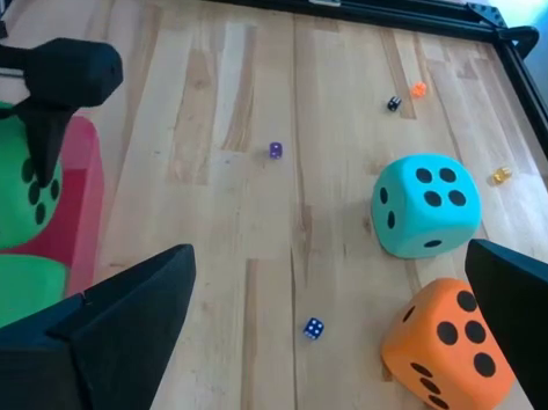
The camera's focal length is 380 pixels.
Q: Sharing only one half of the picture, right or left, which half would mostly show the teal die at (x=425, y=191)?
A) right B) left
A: A)
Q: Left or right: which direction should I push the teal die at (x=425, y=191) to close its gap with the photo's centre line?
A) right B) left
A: B)
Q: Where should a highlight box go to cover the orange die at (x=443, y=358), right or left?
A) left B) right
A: B)
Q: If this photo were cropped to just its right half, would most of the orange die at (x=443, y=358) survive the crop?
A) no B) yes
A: B)
